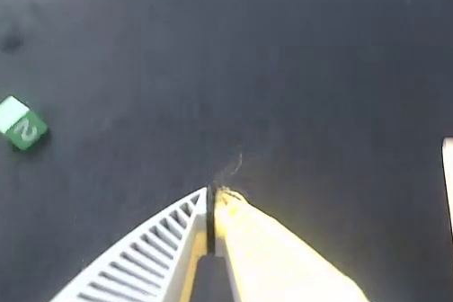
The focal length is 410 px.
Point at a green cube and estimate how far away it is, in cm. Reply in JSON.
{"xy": [11, 118], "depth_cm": 34.5}
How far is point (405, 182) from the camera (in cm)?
27.2
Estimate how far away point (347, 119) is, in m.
0.306
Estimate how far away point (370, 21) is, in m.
0.351
